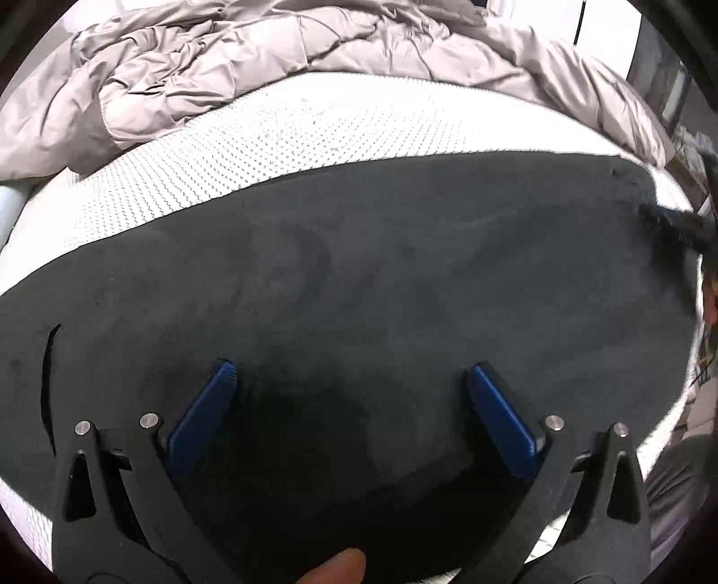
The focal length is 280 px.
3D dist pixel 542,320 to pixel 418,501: 112 millimetres
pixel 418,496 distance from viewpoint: 88 millimetres
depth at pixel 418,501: 86 millimetres
